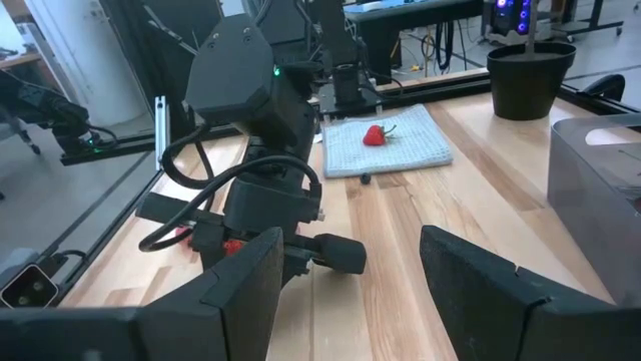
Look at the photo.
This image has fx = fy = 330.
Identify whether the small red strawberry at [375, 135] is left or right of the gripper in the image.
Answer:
right
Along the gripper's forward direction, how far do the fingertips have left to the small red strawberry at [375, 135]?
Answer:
about 40.5 centimetres
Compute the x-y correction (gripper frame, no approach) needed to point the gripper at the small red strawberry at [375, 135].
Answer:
right by 7.3 centimetres; down by 5.6 centimetres
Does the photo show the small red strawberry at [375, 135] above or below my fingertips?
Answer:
above
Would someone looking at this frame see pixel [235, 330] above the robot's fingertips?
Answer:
no
